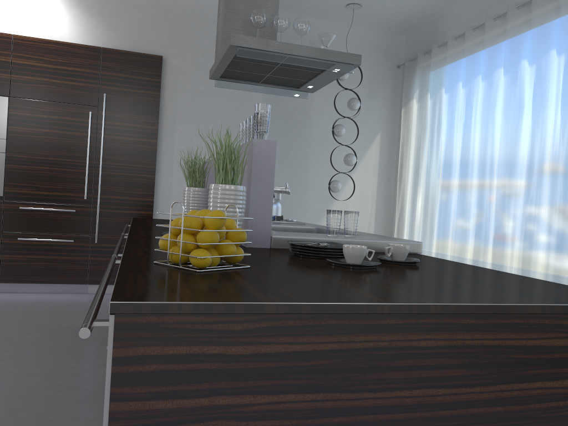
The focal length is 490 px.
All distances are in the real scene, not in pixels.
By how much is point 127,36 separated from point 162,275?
15.0ft

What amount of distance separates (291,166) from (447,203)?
6.72ft

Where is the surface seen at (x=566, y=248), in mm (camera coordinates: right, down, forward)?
(2342, 292, 4077)

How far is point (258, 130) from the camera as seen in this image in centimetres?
208

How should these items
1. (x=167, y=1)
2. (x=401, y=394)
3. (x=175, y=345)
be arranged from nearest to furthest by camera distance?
(x=175, y=345) → (x=401, y=394) → (x=167, y=1)

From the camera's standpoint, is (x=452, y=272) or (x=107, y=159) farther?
(x=107, y=159)

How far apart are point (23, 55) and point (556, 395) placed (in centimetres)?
516

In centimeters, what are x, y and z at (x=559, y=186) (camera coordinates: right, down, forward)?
(231, -22, 413)

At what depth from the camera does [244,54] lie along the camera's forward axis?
3.16 metres

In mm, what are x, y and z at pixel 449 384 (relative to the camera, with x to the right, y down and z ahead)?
(349, 362, 1041)

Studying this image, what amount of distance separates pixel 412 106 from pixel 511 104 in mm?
1898

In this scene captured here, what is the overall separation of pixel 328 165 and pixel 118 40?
3017mm

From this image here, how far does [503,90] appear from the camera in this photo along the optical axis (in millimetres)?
4786

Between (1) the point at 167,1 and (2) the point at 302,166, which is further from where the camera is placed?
(2) the point at 302,166

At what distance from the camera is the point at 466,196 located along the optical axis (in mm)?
5332

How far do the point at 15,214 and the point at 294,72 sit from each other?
3083mm

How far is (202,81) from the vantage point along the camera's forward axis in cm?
530

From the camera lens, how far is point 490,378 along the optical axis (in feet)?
3.51

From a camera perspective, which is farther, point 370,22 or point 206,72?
point 370,22

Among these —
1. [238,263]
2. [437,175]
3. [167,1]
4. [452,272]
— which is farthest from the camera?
[437,175]

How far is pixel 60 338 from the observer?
3446mm

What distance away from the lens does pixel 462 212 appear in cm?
535

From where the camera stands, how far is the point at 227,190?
1.86 metres
